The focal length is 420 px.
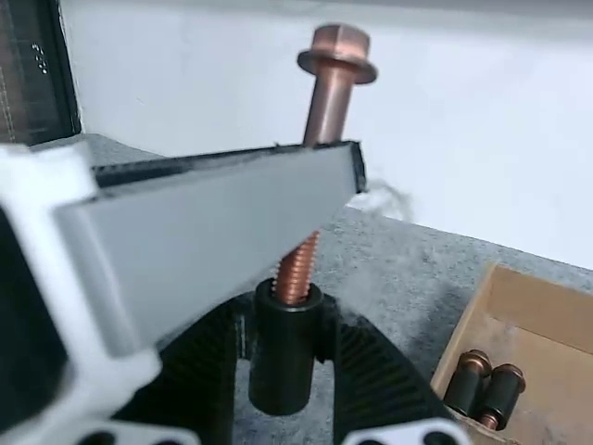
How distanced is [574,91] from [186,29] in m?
0.476

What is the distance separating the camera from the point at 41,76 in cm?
68.4

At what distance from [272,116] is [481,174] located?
272mm

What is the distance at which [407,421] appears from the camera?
7.9 cm

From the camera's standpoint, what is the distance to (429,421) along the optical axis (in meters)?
0.078

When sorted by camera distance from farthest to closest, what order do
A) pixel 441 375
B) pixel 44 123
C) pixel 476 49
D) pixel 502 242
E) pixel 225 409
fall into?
1. pixel 44 123
2. pixel 502 242
3. pixel 476 49
4. pixel 441 375
5. pixel 225 409

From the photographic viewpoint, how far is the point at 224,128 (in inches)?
23.88

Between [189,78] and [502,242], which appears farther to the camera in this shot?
[189,78]

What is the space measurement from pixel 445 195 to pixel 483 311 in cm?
18.4

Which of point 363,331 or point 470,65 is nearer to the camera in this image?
point 363,331

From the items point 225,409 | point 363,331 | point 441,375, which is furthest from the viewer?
point 441,375

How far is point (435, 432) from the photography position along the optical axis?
0.075 metres

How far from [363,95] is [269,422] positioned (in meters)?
0.367

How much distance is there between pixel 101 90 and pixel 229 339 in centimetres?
71.7

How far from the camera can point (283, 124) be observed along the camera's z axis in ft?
1.823

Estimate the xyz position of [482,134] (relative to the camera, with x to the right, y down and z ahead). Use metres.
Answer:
(0.185, -0.093, 0.446)

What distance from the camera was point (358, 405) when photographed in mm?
84

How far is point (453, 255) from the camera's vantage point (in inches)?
18.48

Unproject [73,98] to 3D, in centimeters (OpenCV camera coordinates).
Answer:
(-40.9, -21.7, 73.2)

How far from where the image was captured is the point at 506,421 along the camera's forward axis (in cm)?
24.8

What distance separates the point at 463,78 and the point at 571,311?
0.816 feet

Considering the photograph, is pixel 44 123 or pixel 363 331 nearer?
pixel 363 331

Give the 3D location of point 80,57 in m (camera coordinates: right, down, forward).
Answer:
(-0.376, -0.274, 0.691)
